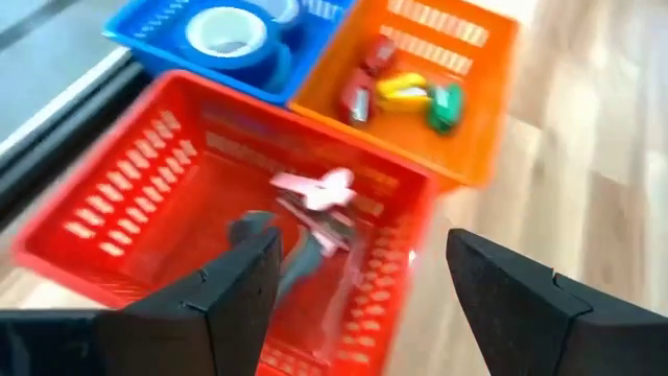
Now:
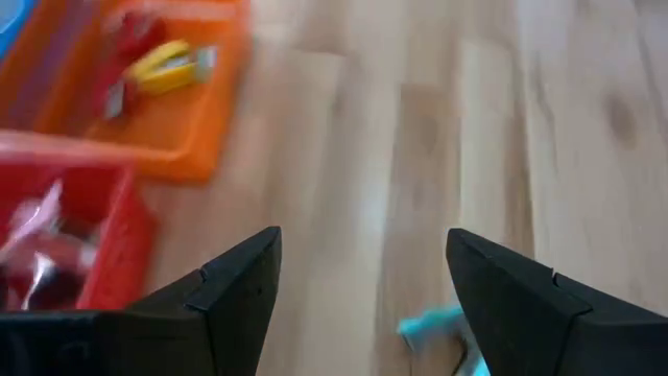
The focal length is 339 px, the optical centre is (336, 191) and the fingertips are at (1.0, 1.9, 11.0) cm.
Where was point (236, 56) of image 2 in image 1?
[476, 109]
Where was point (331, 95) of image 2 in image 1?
[533, 159]
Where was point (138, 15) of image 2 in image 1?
[383, 39]
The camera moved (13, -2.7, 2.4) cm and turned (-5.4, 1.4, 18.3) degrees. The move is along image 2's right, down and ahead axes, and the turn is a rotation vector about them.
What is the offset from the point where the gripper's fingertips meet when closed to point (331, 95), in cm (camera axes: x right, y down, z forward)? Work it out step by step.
Same point in image 1: (533, 159)
Lens distortion: small
Corrected for the turn = (533, 159) rotated by (5.4, -1.4, -18.3) degrees = (501, 68)
Disparity in x = 501 − 331 = 170 px
Pixels from centre = 501 − 336 = 165 px
Depth = (focal length × move right − pixels from centre × move ahead) ÷ disparity = (339 × 13 − 165 × 2.4) ÷ 170 = (4407 − 396) ÷ 170 = 4011 ÷ 170 = 23.6 cm
Right of the camera = (x − centre x) × depth ÷ focal length = (331 − 336) × 23.6 ÷ 339 = -0.3 cm
Down from the camera = (y − centre y) × depth ÷ focal length = (95 − 191) × 23.6 ÷ 339 = -6.7 cm
Offset = (right, down, depth) − fingertips = (-0.3, -6.7, 23.6) − (1.0, 1.9, 11.0) = (-1.3, -8.6, 12.6) cm
Between the fingers? no
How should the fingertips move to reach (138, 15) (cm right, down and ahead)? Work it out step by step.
Same point in image 1: (383, 39)
Lens distortion: small
Corrected for the turn = (383, 39) rotated by (5.4, -1.4, -18.3) degrees = (319, -7)
Disparity in x = 319 − 138 = 181 px
Pixels from centre = 319 − 336 = -17 px
Depth = (focal length × move right − pixels from centre × move ahead) ÷ disparity = (339 × 13 − (-17) × 2.4) ÷ 181 = (4407 − (-40.8)) ÷ 181 = 4447.8 ÷ 181 = 24.6 cm
Right of the camera ≈ -14.6 cm
Down from the camera ≈ -12.9 cm
Offset = (right, down, depth) − fingertips = (-14.6, -12.9, 24.6) − (1.0, 1.9, 11.0) = (-15.6, -14.8, 13.6) cm
Between the fingers? no
